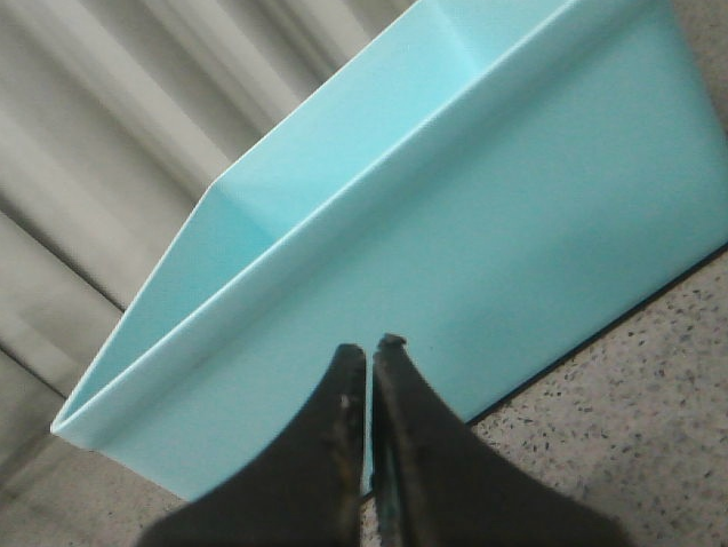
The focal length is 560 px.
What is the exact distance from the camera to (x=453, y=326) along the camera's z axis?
189 mm

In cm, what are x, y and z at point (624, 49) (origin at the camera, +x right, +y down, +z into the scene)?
(7.1, -6.1, 15.2)

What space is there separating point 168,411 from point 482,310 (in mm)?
108

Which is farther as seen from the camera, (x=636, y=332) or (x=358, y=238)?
(x=636, y=332)

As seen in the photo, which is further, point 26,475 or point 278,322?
point 26,475

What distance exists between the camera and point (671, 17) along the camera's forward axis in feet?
0.496

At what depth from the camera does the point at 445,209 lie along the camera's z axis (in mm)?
168

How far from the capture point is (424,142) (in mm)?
157

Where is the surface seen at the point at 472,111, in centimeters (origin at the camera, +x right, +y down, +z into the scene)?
(3.0, -4.5, 15.4)

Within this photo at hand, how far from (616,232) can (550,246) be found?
2.2 centimetres

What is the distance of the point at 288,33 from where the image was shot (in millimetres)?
594

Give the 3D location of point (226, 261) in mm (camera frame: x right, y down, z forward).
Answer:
(-91, -8, 373)

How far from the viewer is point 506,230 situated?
6.85 inches

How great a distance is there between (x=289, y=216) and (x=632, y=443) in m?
0.333

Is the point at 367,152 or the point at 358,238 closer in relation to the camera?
the point at 358,238

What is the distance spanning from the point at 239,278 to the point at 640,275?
13.2 centimetres

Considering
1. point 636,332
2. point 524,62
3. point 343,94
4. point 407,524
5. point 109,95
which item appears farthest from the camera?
point 109,95

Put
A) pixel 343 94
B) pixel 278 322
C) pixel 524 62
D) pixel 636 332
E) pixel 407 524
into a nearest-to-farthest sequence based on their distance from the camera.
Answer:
pixel 407 524, pixel 524 62, pixel 278 322, pixel 636 332, pixel 343 94

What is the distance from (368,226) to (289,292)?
0.105 ft

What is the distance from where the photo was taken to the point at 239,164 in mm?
440

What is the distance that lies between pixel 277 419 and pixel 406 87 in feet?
0.992

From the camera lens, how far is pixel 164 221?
24.31 inches

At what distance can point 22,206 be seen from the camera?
59.6 centimetres
